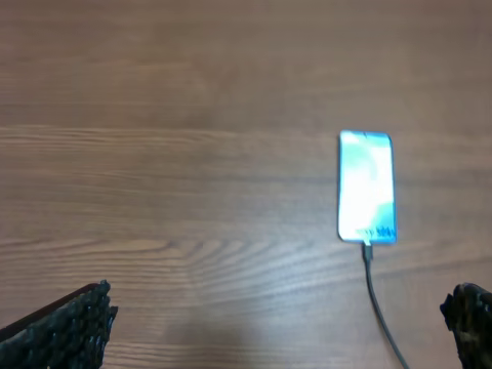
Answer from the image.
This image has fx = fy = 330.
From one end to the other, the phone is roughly 15.9 cm.
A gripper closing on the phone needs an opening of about 7.4 cm.
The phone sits 44.8 cm from the camera.
